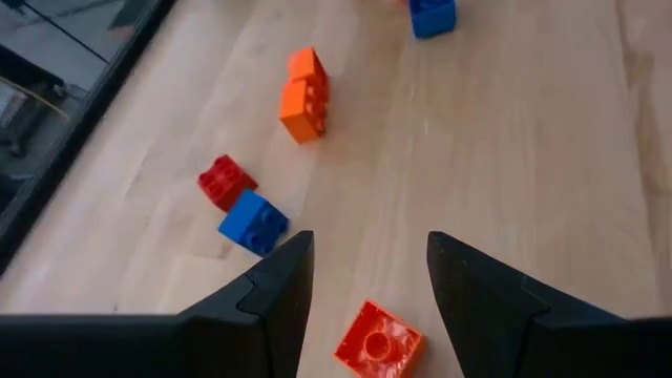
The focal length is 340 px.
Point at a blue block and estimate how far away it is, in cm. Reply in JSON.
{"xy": [253, 223], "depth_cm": 20.6}
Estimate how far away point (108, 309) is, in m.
0.251
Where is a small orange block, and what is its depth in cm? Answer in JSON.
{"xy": [378, 341], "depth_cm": 15.7}
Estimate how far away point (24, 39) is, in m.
3.378
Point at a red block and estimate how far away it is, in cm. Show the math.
Position in the image: (223, 182)
Opposite edges: (209, 200), (241, 168)
Span in the image = √((241 − 209)² + (200 − 168)²) = 45 px
True span ≈ 3.2 cm
Distance = focal length × true span ÷ span in the image = 340 × 3.2 ÷ 45 = 24.2 cm
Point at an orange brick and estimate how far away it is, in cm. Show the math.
Position in the image: (306, 96)
Opposite edges: (302, 80), (302, 143)
Span in the image = 143 − 80 = 63 px
True span ≈ 4.6 cm
Distance = focal length × true span ÷ span in the image = 340 × 4.6 ÷ 63 = 24.8 cm
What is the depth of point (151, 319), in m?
0.036
